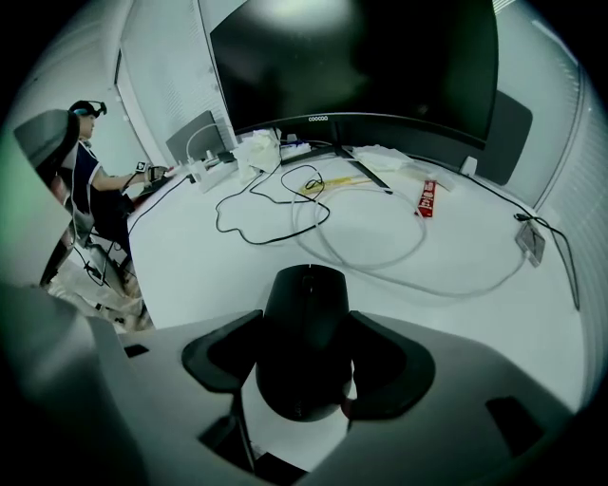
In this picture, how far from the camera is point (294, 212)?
23.0 cm

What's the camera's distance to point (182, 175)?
64.5 cm

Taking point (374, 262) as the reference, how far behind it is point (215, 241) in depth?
6.5 cm

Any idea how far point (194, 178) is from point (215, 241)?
30.6 cm

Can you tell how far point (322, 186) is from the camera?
25.1 cm

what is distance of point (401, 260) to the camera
14.7 cm

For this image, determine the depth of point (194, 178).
35.5 cm

